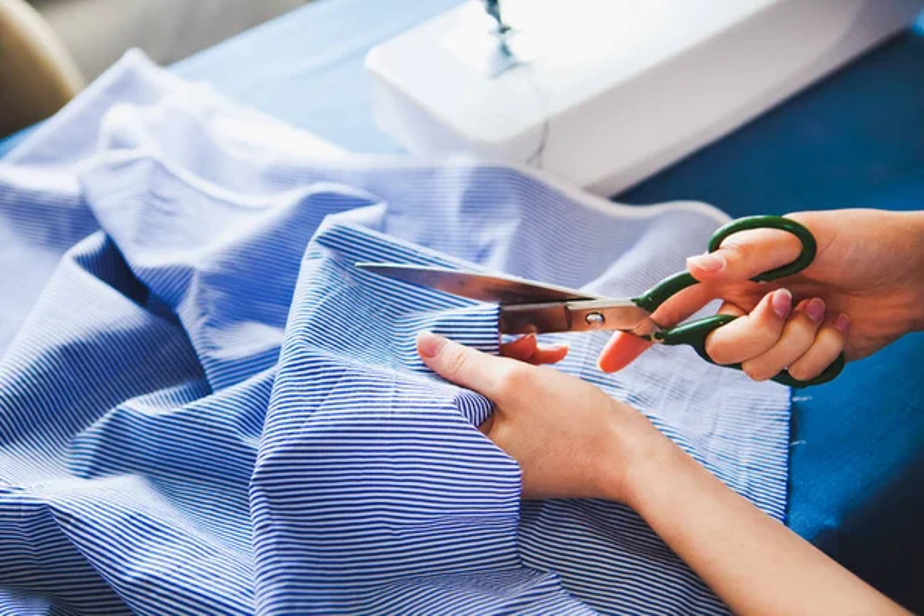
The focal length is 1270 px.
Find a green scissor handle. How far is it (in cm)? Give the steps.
Position in the image: (718, 321)
Edges: (653, 336), (813, 259)
Span in the image = √((813 − 653)² + (336 − 259)²) = 178 px
True span ≈ 7.4 cm
Depth = focal length × true span / span in the image = 1270 × 7.4 / 178 = 52.8 cm
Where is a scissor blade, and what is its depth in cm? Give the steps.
Position in the image: (476, 285)
Edges: (356, 264), (596, 297)
Span in the image = √((596 − 356)² + (297 − 264)²) = 242 px
True span ≈ 10.1 cm
Depth = focal length × true span / span in the image = 1270 × 10.1 / 242 = 53.0 cm
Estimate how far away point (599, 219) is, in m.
0.65
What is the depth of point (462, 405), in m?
0.49
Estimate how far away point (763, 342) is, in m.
0.52
